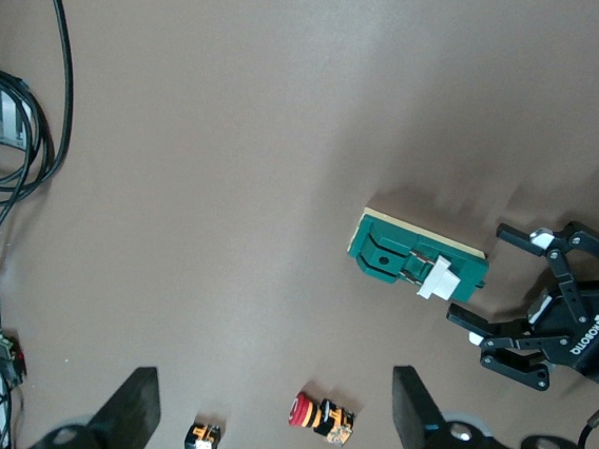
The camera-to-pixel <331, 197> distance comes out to 0.39 metres.
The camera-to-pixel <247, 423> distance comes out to 0.55 metres.
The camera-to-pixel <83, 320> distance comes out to 0.54 metres.
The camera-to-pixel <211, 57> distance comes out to 0.36 metres.
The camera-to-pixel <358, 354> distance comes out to 0.46 metres.
